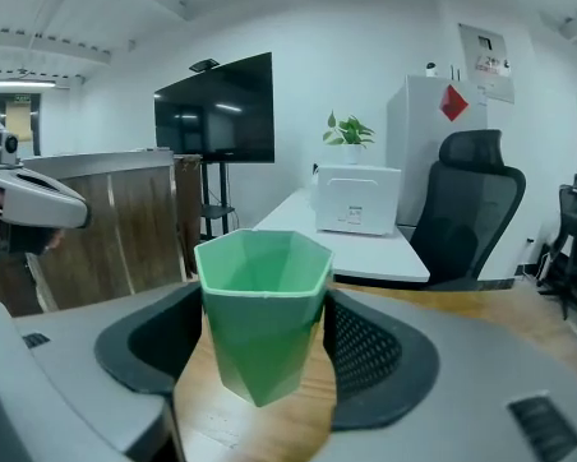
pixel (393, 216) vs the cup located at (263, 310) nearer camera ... cup located at (263, 310)
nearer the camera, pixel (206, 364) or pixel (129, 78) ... pixel (206, 364)
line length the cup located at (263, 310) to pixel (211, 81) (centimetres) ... 154
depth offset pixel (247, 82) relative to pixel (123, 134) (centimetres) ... -101
